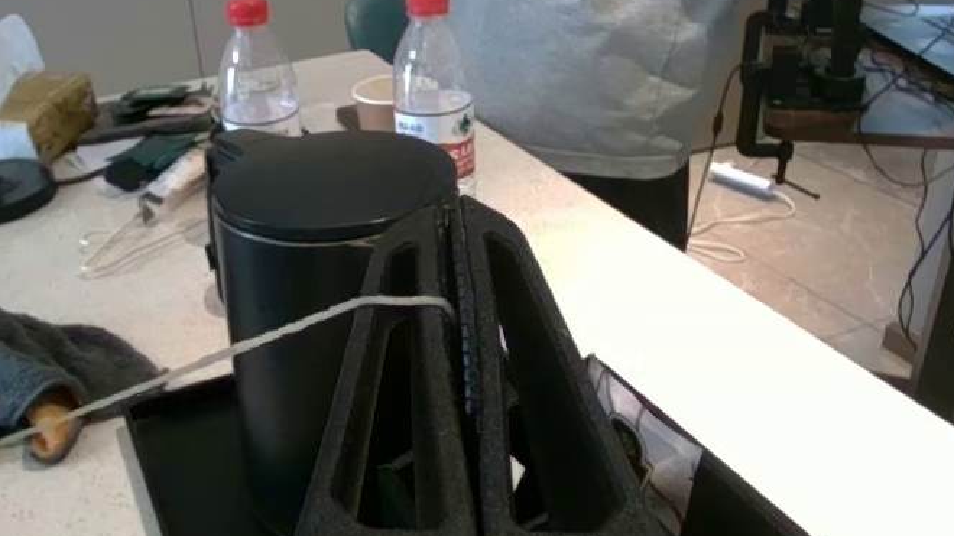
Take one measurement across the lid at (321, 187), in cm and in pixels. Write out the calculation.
Actual size ≈ 11.4 cm
Edges: (213, 196), (455, 177)
Size in the image = √((455 - 213)² + (196 - 177)²) = 243 px
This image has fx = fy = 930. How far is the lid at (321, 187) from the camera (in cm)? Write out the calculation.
Depth = focal length · actual size / size in the image = 930 · 11.4 / 243 = 43.6 cm
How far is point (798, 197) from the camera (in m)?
2.450
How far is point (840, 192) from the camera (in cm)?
243.9
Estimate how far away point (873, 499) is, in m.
0.486
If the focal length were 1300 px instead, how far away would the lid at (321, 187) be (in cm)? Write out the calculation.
Depth = focal length · actual size / size in the image = 1300 · 11.4 / 243 = 61.0 cm
